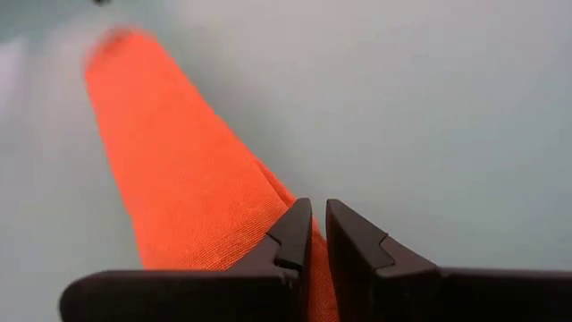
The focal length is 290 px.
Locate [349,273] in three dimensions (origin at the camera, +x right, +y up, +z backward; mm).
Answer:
(17, -30, -77)

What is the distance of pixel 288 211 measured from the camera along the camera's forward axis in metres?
0.092

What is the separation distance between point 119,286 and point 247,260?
0.031 metres

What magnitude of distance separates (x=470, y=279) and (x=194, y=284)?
0.033 metres

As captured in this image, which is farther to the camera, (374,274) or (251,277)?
(374,274)

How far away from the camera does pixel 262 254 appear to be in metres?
0.065

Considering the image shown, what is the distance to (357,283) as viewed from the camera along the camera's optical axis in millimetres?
71

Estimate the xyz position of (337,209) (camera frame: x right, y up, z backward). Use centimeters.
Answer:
(1.7, -1.5, -9.4)

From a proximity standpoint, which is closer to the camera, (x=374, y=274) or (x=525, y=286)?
(x=525, y=286)

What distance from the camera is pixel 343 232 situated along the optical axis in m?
0.080

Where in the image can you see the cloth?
(179, 161)

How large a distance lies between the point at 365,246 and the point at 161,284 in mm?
48

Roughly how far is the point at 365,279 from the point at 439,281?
0.028 metres

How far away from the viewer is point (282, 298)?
3.7 cm

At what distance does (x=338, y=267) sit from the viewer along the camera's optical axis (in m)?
0.088

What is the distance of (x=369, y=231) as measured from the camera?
0.077m

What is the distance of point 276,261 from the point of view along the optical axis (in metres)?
0.062
